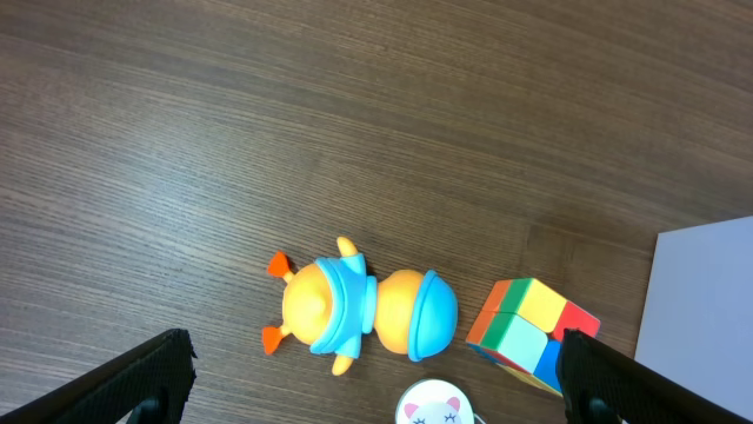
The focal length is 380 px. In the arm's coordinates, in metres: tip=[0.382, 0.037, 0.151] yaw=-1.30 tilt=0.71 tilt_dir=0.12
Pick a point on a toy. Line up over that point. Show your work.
Toy: pixel (338, 306)
Going straight down, the gripper lands at: (346, 325)
Error right in the picture ≈ -0.004 m
Error up in the picture ≈ 0.011 m
Picture right, in the arm's axes = (cos(yaw), sin(yaw)) = (cos(-1.30), sin(-1.30)) = (0.267, -0.964)
Picture up, in the arm's axes = (-sin(yaw), cos(yaw)) = (0.964, 0.267)
Move = error right * picture right + error up * picture up = -0.004 * (0.267, -0.964) + 0.011 * (0.964, 0.267) = (0.010, 0.007) m
Goal = tip + move = (0.382, 0.037) + (0.010, 0.007) = (0.392, 0.044) m
Length of the move = sqrt(0.010^2 + 0.007^2) = 0.012 m
Already lined up (within 0.02 m)? 0.012 < 0.02, so yes
